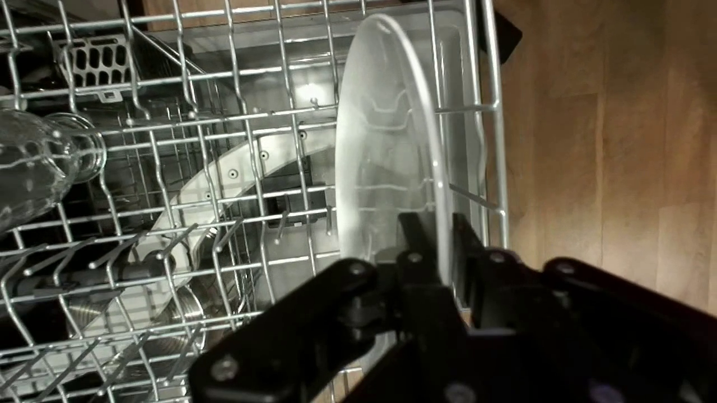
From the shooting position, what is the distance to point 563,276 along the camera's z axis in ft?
0.38

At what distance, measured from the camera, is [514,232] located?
1.07 metres

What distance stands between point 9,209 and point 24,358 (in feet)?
0.73

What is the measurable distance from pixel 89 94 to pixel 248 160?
0.451 feet

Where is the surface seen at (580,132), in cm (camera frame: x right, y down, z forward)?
(55.1, -17.5, 103.3)

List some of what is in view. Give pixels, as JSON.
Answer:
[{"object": "white plate", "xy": [381, 140]}, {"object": "clear glass", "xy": [33, 163]}]

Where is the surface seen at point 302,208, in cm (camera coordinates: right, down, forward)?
(-5.9, 0.6, 41.0)

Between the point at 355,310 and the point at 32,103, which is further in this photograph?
the point at 32,103

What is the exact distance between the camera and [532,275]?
122 mm

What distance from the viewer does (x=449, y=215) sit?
0.447ft

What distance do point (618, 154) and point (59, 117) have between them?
1.16 metres

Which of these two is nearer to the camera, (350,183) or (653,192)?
(350,183)

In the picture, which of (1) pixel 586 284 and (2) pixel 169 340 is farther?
(2) pixel 169 340

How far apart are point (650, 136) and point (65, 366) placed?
125.6 cm

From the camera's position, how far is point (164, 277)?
1.171 ft

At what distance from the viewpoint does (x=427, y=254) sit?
0.13 m

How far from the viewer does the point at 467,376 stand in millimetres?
73

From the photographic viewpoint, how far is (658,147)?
3.459 ft
